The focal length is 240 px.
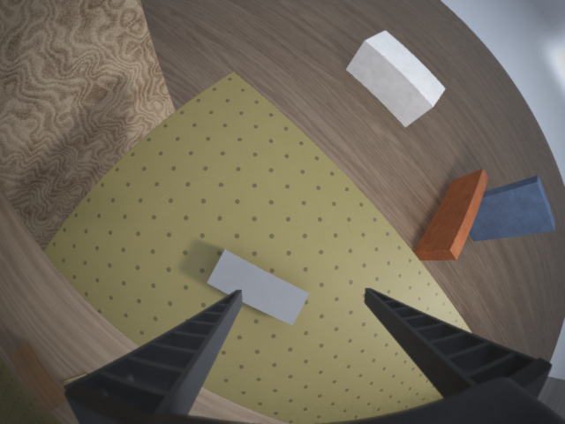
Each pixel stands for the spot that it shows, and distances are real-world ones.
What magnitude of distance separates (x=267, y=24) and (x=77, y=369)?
1674 mm

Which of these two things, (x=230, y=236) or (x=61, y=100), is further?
(x=61, y=100)

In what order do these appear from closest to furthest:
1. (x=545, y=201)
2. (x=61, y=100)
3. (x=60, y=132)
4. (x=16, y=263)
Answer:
(x=16, y=263) < (x=61, y=100) < (x=60, y=132) < (x=545, y=201)

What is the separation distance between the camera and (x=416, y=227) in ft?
3.609

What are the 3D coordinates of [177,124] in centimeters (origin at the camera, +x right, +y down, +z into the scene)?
(-12.0, -10.1, 24.5)

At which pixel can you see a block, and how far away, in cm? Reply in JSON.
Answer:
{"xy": [258, 287], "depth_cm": 21.5}

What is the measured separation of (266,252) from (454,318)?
0.308m

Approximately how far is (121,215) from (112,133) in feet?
1.567

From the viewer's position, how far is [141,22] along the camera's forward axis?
1.054ft

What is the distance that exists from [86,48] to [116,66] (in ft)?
0.332

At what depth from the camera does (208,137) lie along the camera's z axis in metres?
0.249

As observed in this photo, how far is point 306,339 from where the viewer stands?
0.233 metres

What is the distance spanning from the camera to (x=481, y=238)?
111.0cm

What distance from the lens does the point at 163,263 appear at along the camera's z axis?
0.219m

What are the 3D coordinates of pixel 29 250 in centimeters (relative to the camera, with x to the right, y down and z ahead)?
(-32.2, 4.9, 17.9)

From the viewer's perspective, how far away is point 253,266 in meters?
0.218

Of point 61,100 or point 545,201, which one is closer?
point 61,100

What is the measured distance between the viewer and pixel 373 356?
24.4 centimetres
